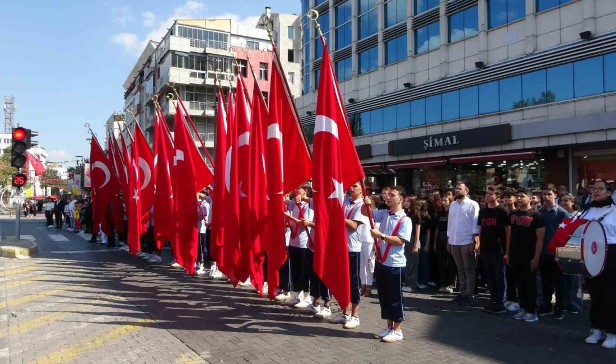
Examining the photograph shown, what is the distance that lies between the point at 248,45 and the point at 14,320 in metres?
51.5

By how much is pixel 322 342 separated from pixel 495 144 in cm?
1835

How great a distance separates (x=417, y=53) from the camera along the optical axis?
27.0m

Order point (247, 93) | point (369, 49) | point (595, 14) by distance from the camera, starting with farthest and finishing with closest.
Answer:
point (369, 49)
point (595, 14)
point (247, 93)

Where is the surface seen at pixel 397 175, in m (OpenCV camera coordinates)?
(5.32, -0.38, 29.45)

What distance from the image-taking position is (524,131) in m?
20.7

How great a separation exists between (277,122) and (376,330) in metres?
3.36

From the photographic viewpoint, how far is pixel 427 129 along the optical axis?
86.0 feet

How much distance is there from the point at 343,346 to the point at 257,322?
5.43 feet

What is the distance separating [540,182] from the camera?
20.7 metres

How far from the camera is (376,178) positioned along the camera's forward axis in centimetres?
3147

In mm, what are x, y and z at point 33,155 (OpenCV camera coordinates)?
(-25619, -2429, 46094)

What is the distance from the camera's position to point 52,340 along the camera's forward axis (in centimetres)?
622

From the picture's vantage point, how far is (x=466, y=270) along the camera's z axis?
829cm

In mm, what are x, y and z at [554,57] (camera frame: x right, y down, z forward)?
(9750, -4914, 19578)

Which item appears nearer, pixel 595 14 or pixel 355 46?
pixel 595 14

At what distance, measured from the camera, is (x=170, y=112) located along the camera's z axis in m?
48.9

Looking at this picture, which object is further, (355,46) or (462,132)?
(355,46)

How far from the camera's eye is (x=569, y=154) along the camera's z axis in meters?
19.8

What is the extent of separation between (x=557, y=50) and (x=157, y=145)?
633 inches

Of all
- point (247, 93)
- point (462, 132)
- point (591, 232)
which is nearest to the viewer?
point (591, 232)

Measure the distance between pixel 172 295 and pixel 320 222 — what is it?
413 centimetres

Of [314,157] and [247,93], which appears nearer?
[314,157]
